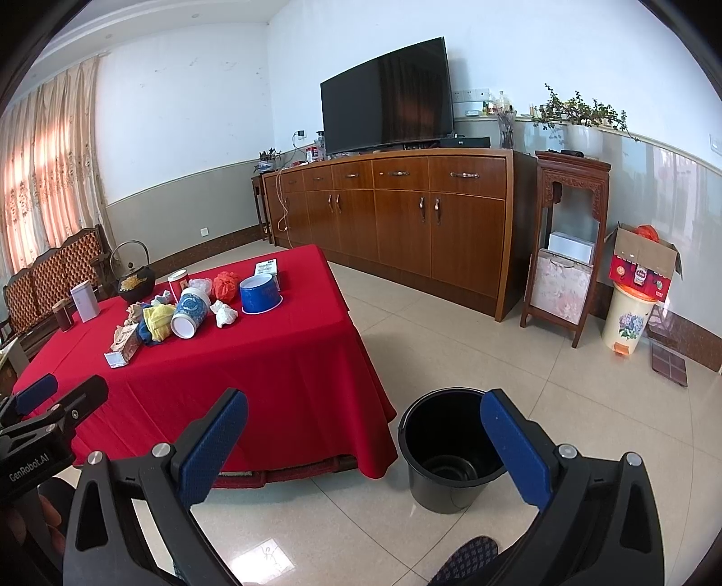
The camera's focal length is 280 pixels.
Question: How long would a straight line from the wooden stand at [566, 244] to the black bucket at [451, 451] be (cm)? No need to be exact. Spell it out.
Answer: One hundred centimetres

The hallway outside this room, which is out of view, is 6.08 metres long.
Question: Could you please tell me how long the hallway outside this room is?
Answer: The hallway is 6.08 metres long.

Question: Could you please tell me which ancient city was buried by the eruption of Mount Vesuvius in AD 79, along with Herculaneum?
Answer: Pompeii was buried along with Herculaneum by that eruption.

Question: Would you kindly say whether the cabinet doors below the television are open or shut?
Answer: The cabinet doors are shut.

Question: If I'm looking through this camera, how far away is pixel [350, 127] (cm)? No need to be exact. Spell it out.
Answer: One hundred sixty-eight centimetres

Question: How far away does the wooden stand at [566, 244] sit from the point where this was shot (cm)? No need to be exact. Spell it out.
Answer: Ninety-seven centimetres

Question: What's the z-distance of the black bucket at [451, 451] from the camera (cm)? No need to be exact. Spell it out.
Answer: Sixty-three centimetres

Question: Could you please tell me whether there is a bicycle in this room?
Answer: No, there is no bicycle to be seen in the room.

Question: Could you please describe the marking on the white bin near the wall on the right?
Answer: The white bin has a floral picture on its side.

